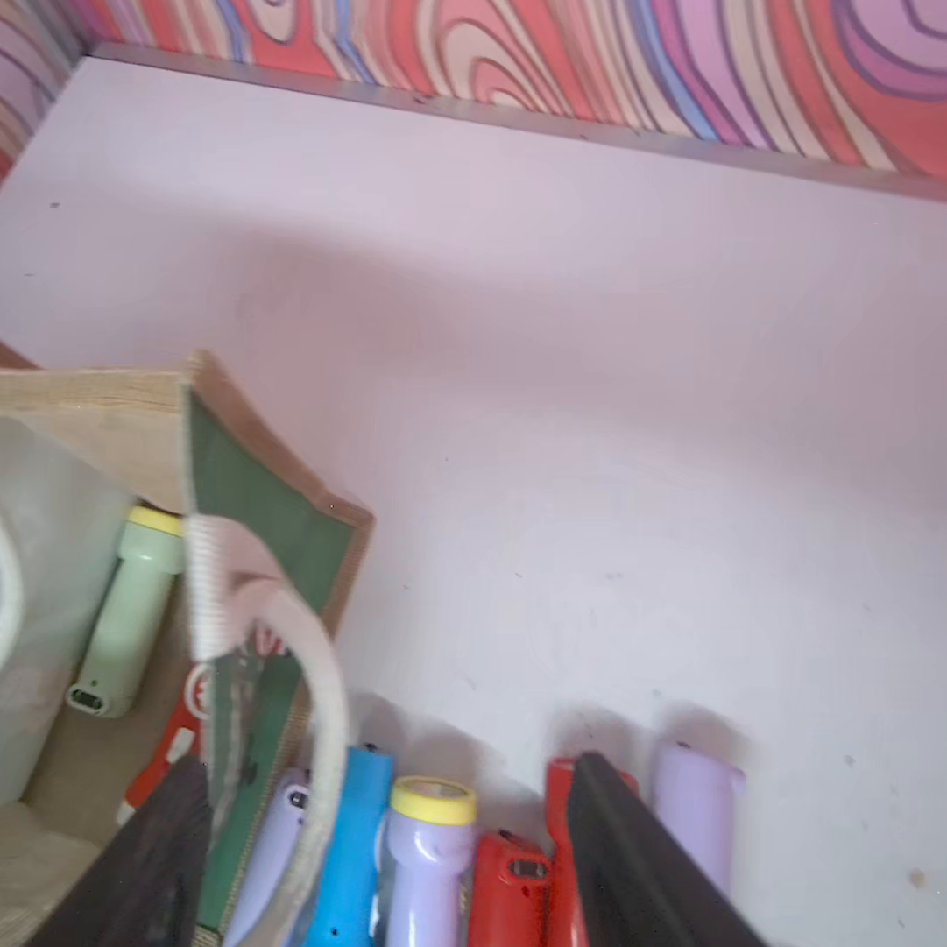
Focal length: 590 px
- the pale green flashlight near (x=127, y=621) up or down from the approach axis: down
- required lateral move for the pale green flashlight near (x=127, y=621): left
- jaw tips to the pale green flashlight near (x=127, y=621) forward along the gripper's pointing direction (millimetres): 229
